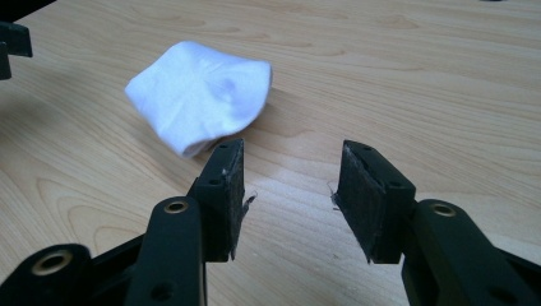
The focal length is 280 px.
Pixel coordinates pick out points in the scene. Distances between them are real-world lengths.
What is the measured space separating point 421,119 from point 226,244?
6.57 inches

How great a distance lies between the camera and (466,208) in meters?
0.14

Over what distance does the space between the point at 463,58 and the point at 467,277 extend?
0.23m

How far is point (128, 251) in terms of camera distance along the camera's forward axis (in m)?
0.06

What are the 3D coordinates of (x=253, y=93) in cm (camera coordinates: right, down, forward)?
(-1.0, -3.5, 16.2)

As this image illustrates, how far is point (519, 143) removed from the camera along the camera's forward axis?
165 millimetres

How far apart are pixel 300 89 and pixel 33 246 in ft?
0.68

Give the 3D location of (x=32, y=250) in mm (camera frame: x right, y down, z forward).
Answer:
(-142, 59, 165)

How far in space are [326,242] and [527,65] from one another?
20.5cm

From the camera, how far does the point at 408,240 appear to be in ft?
0.23

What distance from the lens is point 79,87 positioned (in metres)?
0.27

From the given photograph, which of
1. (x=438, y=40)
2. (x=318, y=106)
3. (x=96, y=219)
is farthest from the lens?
(x=438, y=40)

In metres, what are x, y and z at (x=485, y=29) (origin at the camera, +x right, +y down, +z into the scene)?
(0.186, -0.106, 0.238)

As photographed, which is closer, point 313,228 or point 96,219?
point 313,228

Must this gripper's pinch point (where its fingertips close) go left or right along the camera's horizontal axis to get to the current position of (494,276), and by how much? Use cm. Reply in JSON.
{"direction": "right", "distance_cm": 3.0}

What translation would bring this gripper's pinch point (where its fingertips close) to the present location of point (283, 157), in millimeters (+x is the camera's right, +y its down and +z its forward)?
(0, -3, 70)

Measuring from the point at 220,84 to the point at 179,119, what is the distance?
33mm

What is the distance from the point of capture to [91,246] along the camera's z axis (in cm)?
16.1

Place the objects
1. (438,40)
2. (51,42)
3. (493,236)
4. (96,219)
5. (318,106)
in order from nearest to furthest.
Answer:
1. (493,236)
2. (96,219)
3. (318,106)
4. (438,40)
5. (51,42)

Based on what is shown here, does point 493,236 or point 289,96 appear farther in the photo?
point 289,96

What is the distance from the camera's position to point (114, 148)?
209 millimetres

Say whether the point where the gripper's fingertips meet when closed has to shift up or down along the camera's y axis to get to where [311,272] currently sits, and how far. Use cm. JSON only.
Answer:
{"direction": "down", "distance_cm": 5.2}

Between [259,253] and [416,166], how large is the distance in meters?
0.10

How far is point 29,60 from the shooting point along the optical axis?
31.8 cm

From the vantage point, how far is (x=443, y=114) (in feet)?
0.61

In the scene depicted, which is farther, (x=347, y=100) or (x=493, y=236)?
(x=347, y=100)

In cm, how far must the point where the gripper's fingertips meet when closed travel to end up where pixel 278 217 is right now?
5.3
